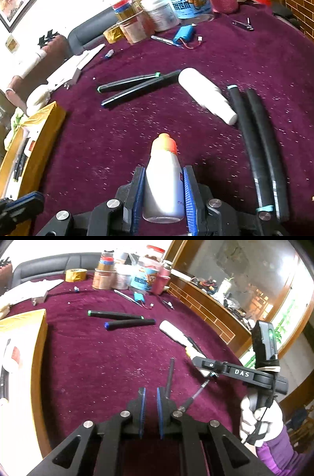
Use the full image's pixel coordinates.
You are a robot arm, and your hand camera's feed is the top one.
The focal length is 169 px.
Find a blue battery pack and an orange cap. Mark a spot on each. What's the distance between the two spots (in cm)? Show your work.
Blue battery pack: at (183, 35), depth ~ 31.5 cm
Orange cap: at (164, 144), depth ~ 13.0 cm
Difference across the image ~ 21.4 cm
Depth difference = 31.5 - 13.0 = 18.5 cm
Straight-line distance = sqrt(difference across the image**2 + depth difference**2) = sqrt(21.4**2 + 18.5**2) = 28.3 cm
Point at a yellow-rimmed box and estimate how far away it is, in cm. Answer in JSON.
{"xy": [34, 156], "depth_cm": 25.0}
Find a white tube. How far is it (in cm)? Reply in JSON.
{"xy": [208, 96], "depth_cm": 18.0}
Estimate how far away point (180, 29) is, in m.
0.346
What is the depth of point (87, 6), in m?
1.339
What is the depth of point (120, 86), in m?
0.303
